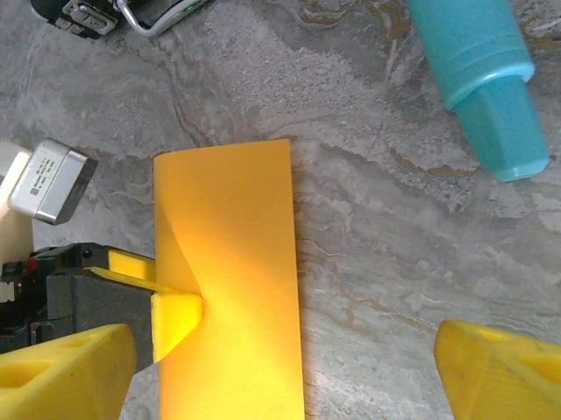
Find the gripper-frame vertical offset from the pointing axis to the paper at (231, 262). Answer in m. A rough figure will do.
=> down by 0.04
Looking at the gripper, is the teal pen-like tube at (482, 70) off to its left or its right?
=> right
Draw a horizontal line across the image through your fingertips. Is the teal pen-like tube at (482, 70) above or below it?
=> above
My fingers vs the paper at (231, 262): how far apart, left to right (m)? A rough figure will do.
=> left by 0.03
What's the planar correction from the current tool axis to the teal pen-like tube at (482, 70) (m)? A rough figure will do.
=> right by 0.07 and up by 0.07
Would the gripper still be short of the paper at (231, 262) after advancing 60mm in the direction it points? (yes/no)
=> yes
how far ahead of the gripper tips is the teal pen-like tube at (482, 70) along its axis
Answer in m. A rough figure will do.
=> 0.06
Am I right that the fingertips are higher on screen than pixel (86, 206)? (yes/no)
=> no
